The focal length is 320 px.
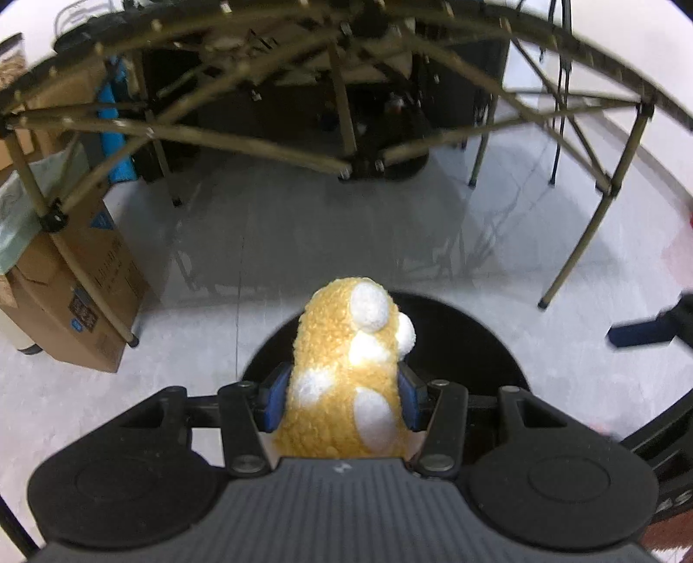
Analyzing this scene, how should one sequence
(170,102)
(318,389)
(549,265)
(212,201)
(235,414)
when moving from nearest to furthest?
(235,414) < (318,389) < (170,102) < (549,265) < (212,201)

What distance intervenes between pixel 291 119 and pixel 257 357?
113.6 centimetres

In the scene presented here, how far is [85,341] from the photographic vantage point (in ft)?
1.317

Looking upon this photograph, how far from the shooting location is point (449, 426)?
76mm

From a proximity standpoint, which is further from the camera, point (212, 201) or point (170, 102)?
point (212, 201)

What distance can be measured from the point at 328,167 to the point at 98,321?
0.459 m

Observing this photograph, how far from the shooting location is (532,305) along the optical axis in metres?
0.602

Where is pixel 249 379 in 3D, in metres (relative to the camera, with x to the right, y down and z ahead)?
(-0.068, 0.064, 0.219)

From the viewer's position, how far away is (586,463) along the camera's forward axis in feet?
0.158

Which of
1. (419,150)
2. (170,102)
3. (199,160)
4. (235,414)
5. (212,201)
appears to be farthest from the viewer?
(199,160)

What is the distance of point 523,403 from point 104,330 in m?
0.602

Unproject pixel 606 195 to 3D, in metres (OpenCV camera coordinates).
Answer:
(0.406, -0.147, 0.363)

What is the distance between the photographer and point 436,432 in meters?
0.073

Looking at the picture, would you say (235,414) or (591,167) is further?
(591,167)

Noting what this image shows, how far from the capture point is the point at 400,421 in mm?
119

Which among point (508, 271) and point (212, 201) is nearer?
point (508, 271)

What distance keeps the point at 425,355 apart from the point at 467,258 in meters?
0.429

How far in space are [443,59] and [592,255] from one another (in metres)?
0.788

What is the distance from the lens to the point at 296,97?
1.147 metres

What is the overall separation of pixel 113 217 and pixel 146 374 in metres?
0.562

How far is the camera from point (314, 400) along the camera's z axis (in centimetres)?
11.8

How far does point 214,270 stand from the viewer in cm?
64.1

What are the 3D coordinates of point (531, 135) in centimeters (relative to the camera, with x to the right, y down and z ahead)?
(86.6, -71.9, 119.7)
